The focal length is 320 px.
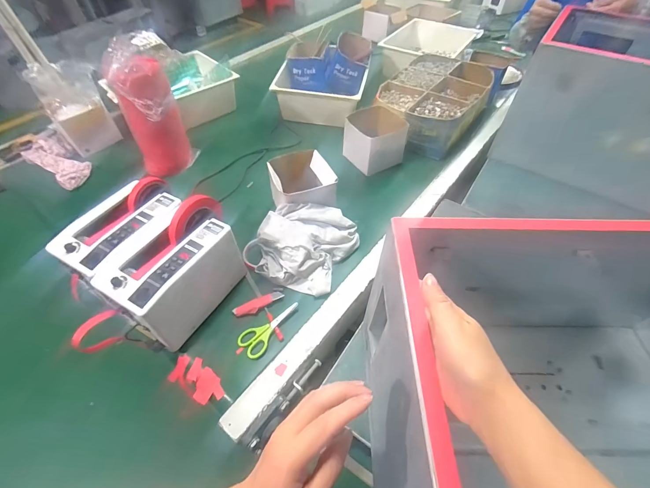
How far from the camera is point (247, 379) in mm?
564

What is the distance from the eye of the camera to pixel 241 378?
56.7 cm

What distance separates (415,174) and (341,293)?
18.40 inches

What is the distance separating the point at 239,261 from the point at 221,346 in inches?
6.78

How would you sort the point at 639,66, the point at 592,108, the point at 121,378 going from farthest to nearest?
the point at 121,378 → the point at 592,108 → the point at 639,66

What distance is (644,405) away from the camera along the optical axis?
53.4cm

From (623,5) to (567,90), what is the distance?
0.40 meters

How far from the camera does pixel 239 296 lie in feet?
2.17

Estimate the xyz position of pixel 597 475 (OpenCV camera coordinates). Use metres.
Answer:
(0.156, 0.133, 0.183)

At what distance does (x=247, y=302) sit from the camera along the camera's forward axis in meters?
0.64

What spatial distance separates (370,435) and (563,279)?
0.40m

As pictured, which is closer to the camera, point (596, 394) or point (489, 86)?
point (596, 394)

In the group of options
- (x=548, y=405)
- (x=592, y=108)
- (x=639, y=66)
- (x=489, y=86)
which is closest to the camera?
(x=548, y=405)

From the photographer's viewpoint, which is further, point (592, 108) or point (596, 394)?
point (592, 108)

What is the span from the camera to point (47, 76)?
0.88 meters

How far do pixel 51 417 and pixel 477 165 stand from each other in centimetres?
202.0

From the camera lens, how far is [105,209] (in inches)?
24.90

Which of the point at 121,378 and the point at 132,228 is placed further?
the point at 121,378

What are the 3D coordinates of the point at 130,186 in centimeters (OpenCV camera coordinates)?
(-40.2, -11.8, 65.7)

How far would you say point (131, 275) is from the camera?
1.777 feet

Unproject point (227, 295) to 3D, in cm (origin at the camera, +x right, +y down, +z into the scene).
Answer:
(-20.2, 10.6, 66.1)

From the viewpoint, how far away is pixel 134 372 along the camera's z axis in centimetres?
134.6

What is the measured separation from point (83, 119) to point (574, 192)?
1.38 metres
